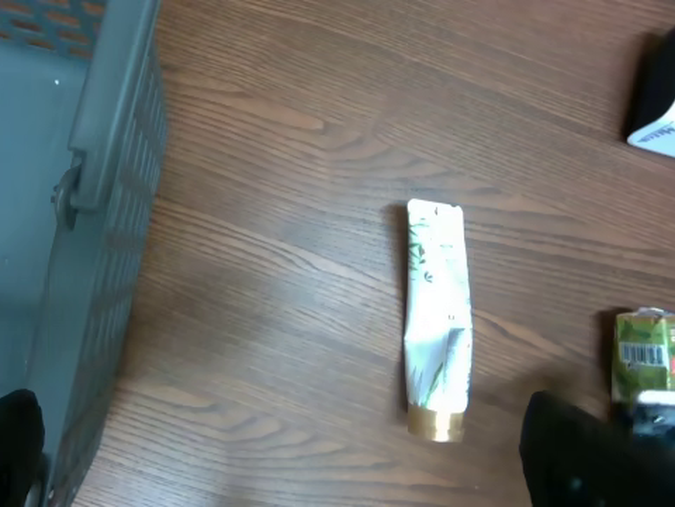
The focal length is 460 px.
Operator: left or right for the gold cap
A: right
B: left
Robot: A: right
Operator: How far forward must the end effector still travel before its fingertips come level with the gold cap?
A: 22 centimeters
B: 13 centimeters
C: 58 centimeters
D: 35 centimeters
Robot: A: 22 centimeters
